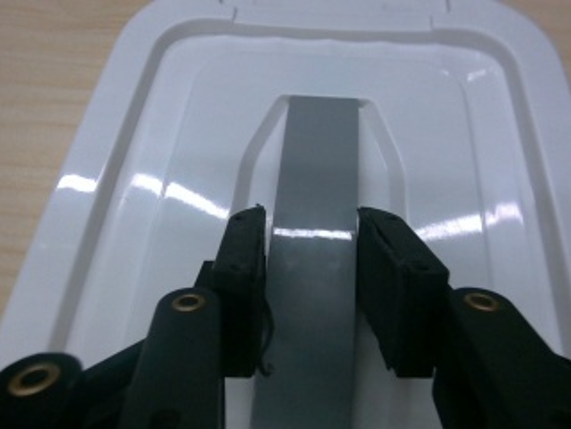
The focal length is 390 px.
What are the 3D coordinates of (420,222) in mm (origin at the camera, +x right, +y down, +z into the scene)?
(44, 3, 126)

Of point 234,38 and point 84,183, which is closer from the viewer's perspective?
point 84,183

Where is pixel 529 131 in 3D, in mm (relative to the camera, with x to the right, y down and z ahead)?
(86, -29, 138)

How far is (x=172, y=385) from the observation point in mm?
49

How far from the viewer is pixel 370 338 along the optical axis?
0.095 meters

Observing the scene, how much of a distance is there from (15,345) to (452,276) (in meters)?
0.134

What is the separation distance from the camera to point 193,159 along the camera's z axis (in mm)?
141

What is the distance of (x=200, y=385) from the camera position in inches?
1.94

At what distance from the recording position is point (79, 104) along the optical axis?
0.155 meters

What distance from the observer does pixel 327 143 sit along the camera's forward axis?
121mm

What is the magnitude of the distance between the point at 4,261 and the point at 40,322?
2.7 centimetres

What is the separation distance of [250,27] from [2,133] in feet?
0.354

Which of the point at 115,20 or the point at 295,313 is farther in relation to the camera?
the point at 115,20

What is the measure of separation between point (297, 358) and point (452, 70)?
0.412 feet

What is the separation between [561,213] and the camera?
0.124 meters

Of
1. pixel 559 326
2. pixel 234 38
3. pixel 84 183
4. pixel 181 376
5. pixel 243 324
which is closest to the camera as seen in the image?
pixel 181 376

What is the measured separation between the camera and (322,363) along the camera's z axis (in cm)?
8.8

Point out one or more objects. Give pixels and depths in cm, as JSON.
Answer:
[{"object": "white lid", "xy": [320, 168], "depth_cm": 11.5}]
